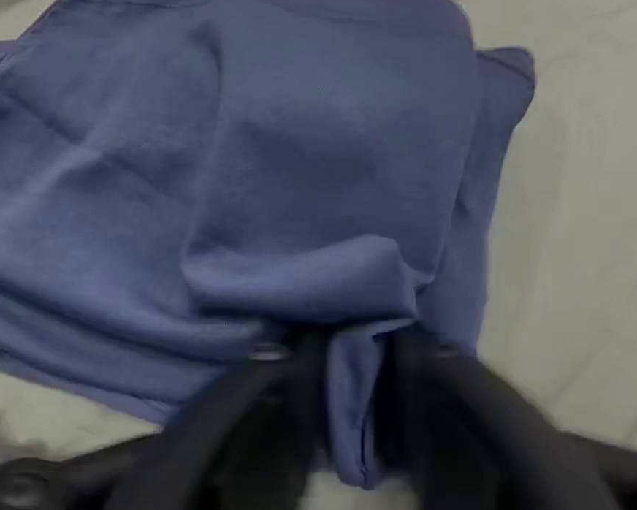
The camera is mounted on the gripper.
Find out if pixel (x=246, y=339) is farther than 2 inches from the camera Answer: Yes
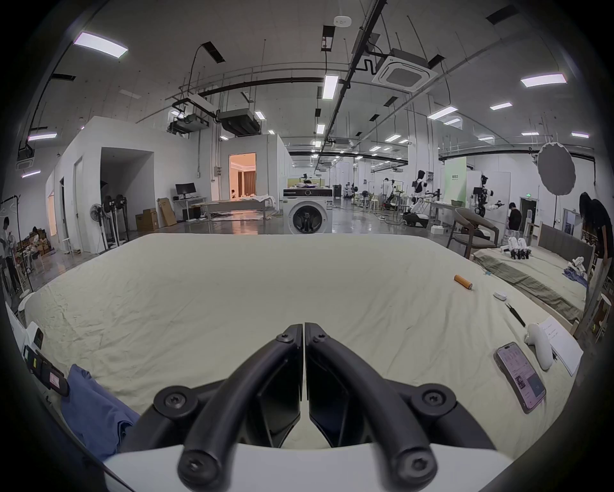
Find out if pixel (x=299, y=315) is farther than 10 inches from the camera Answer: Yes
